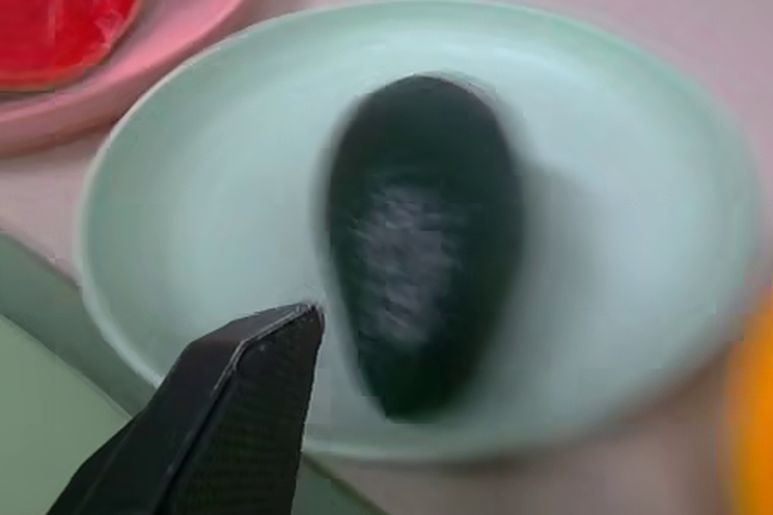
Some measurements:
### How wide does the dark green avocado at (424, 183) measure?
about 1.8 inches

